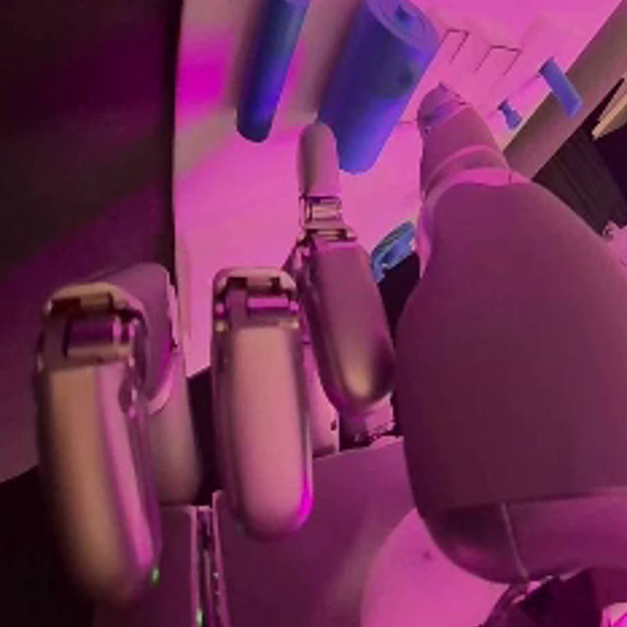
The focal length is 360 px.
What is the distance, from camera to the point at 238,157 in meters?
0.155

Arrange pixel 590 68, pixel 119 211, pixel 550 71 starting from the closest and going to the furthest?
1. pixel 119 211
2. pixel 550 71
3. pixel 590 68

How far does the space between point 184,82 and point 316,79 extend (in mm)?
57

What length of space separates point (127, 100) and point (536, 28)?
0.242m

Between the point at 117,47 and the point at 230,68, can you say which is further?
the point at 230,68

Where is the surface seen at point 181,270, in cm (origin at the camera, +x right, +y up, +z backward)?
(-7.6, 1.8, -20.3)

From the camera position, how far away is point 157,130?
124mm

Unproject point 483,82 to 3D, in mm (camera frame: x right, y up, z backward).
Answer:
(94, 105, -171)

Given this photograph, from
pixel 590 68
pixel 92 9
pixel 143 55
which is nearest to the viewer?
pixel 92 9

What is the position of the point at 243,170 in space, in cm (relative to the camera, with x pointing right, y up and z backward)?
(-3.4, 5.2, -16.5)

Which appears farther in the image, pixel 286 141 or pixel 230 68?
pixel 286 141

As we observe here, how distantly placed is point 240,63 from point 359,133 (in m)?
0.052

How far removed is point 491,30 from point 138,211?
0.188 meters

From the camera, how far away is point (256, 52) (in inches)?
3.98

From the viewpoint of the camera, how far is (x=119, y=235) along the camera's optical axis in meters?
0.156

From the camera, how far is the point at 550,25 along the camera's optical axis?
18.2 centimetres

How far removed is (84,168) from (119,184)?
18 millimetres

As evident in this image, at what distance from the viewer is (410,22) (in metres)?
0.106

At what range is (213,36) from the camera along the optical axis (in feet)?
0.329

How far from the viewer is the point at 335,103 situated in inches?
5.34

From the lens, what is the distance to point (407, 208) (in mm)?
340

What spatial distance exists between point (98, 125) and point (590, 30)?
0.384m
